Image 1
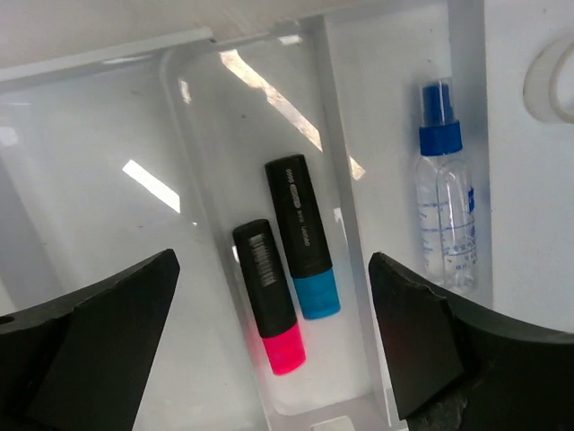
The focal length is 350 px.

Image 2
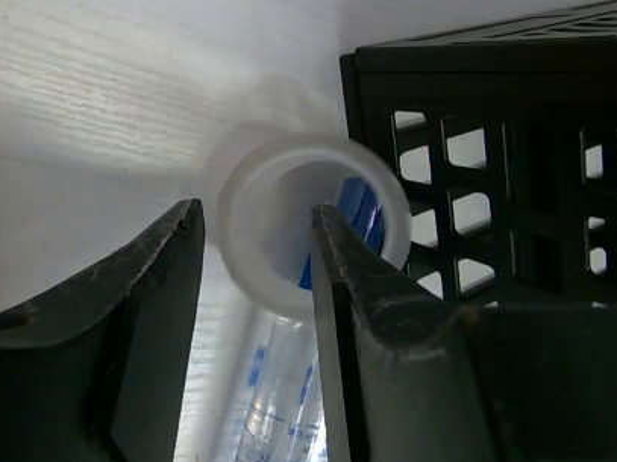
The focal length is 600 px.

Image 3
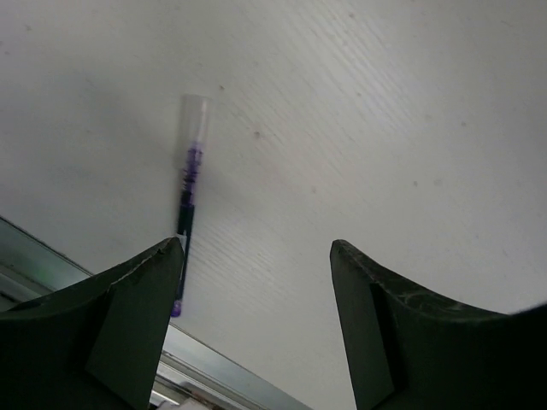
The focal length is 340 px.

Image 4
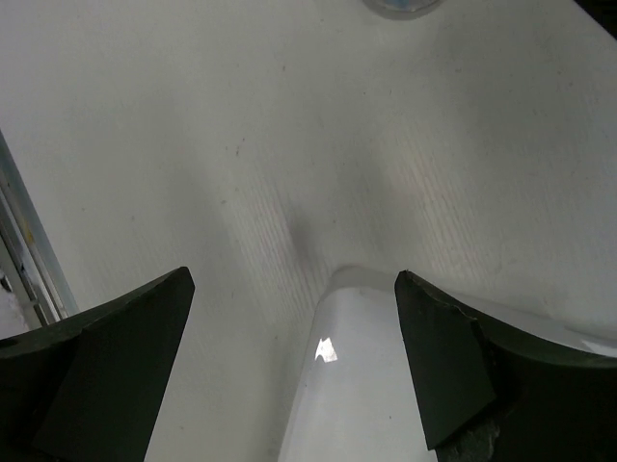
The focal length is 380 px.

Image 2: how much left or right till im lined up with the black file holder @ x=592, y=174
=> I'd say 7.9cm right.
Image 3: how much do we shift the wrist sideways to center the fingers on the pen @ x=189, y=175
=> Estimate: 4.2cm left.
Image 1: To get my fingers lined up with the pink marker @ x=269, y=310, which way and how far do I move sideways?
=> My estimate is 0.5cm left.
